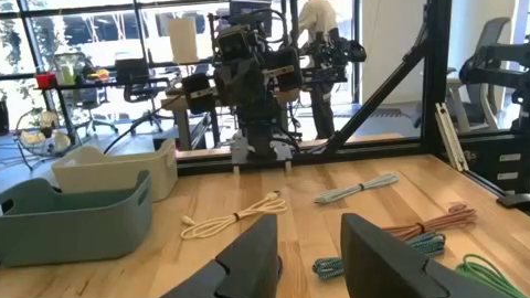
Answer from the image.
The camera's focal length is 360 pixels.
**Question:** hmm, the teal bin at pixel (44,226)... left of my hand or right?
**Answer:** Left

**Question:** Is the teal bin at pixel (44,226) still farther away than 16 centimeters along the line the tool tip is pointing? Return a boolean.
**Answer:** True

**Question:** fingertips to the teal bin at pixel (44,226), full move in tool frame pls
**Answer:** Left: 29.5 centimeters, down: 15.6 centimeters, forward: 28.3 centimeters

